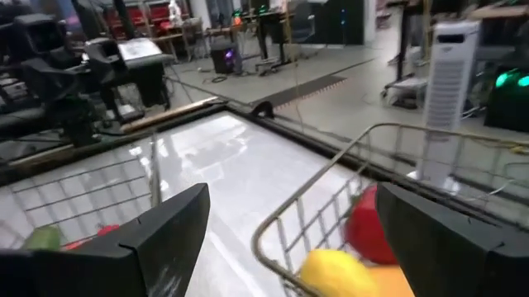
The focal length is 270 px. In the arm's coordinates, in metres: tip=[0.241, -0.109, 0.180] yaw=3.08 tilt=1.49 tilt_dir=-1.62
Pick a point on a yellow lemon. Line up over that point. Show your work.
Yellow lemon: pixel (335, 273)
Spot straight below the gripper: (306, 290)
Gap right in the image ≈ 0.022 m
Gap up in the image ≈ 0.046 m
Image right, in the arm's axes = (cos(yaw), sin(yaw)) = (cos(3.08), sin(3.08)) = (-0.998, 0.062)
Image up, in the arm's axes = (-sin(yaw), cos(yaw)) = (-0.062, -0.998)
Move = gap right * image right + gap up * image up = 0.022 * (-0.998, 0.062) + 0.046 * (-0.062, -0.998) = (-0.025, -0.045) m
Goal = tip + move = (0.241, -0.109) + (-0.025, -0.045) = (0.216, -0.154) m
Length of the move = sqrt((-0.025)^2 + (-0.045)^2) = 0.051 m
Lined up before moving (within 0.02 m)? 0.051 >= 0.02, so no
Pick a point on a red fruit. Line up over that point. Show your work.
Red fruit: pixel (364, 232)
Spot straight below the gripper: (306, 290)
Gap right in the image ≈ 0.058 m
Gap up in the image ≈ 0.091 m
Image right, in the arm's axes = (cos(yaw), sin(yaw)) = (cos(3.08), sin(3.08)) = (-0.998, 0.062)
Image up, in the arm's axes = (-sin(yaw), cos(yaw)) = (-0.062, -0.998)
Move = gap right * image right + gap up * image up = 0.058 * (-0.998, 0.062) + 0.091 * (-0.062, -0.998) = (-0.064, -0.087) m
Goal = tip + move = (0.241, -0.109) + (-0.064, -0.087) = (0.177, -0.196) m
Length of the move = sqrt((-0.064)^2 + (-0.087)^2) = 0.108 m
Lined up before moving (within 0.02 m)? 0.108 >= 0.02, so no
